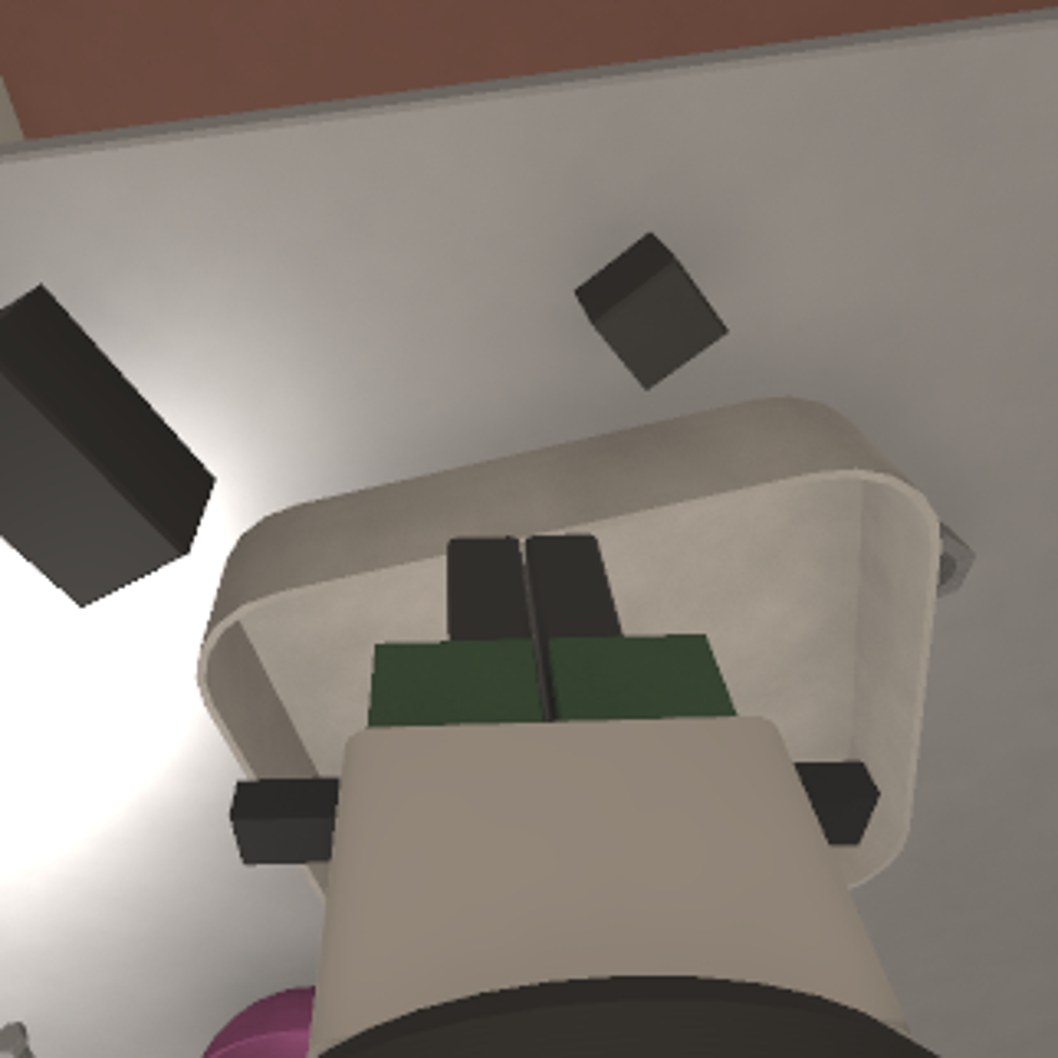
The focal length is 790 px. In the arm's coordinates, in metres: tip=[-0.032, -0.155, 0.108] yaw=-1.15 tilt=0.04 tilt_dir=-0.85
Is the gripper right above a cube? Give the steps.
Cube: pixel (648, 310)
Going straight down, the gripper lands at: (469, 319)
Error right in the image ≈ 0.051 m
Error up in the image ≈ 0.014 m
Image right, in the arm's axes = (cos(yaw), sin(yaw)) = (cos(-1.15), sin(-1.15)) = (0.408, -0.913)
Image up, in the arm's axes = (-sin(yaw), cos(yaw)) = (0.913, 0.408)
Move = error right · image right + error up · image up = 0.051 · (0.408, -0.913) + 0.014 · (0.913, 0.408) = (0.034, -0.041) m
Goal = tip + move = (-0.032, -0.155) + (0.034, -0.041) = (0.002, -0.196) m
Distance to move = √(0.034² + (-0.041)²) = 0.053 m
Lined up (within 0.02 m)? 0.053 ≥ 0.02, so no
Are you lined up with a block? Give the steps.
Block: pixel (50, 448)
Going straight down, the gripper lands at: (469, 319)
Error right in the image ≈ -0.126 m
Error up in the image ≈ -0.016 m
Image right, in the arm's axes = (cos(yaw), sin(yaw)) = (cos(-1.15), sin(-1.15)) = (0.408, -0.913)
Image up, in the arm's axes = (-sin(yaw), cos(yaw)) = (0.913, 0.408)
Move = error right · image right + error up · image up = -0.126 · (0.408, -0.913) + (-0.016) · (0.913, 0.408) = (-0.066, 0.109) m
Goal = tip + move = (-0.032, -0.155) + (-0.066, 0.109) = (-0.098, -0.046) m
Distance to move = √((-0.066)² + 0.109²) = 0.127 m
Lined up (within 0.02 m)? 0.127 ≥ 0.02, so no
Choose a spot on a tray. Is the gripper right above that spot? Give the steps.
Tray: pixel (734, 573)
Going straight down, the gripper lands at: (469, 319)
Error right in the image ≈ 0.110 m
Error up in the image ≈ -0.116 m
Image right, in the arm's axes = (cos(yaw), sin(yaw)) = (cos(-1.15), sin(-1.15)) = (0.408, -0.913)
Image up, in the arm's axes = (-sin(yaw), cos(yaw)) = (0.913, 0.408)
Move = error right · image right + error up · image up = 0.110 · (0.408, -0.913) + (-0.116) · (0.913, 0.408) = (-0.061, -0.148) m
Goal = tip + move = (-0.032, -0.155) + (-0.061, -0.148) = (-0.093, -0.303) m
Distance to move = √((-0.061)² + (-0.148)²) = 0.160 m
Lined up (within 0.02 m)? 0.160 ≥ 0.02, so no
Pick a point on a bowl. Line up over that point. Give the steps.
Bowl: pixel (261, 1023)
Going straight down, the gripper lands at: (469, 319)
Error right in the image ≈ -0.121 m
Error up in the image ≈ -0.400 m
Image right, in the arm's axes = (cos(yaw), sin(yaw)) = (cos(-1.15), sin(-1.15)) = (0.408, -0.913)
Image up, in the arm's axes = (-sin(yaw), cos(yaw)) = (0.913, 0.408)
Move = error right · image right + error up · image up = -0.121 · (0.408, -0.913) + (-0.400) · (0.913, 0.408) = (-0.415, -0.053) m
Goal = tip + move = (-0.032, -0.155) + (-0.415, -0.053) = (-0.447, -0.208) m
Distance to move = √((-0.415)² + (-0.053)²) = 0.418 m
Lined up already (within 0.02 m)? 0.418 ≥ 0.02, so no
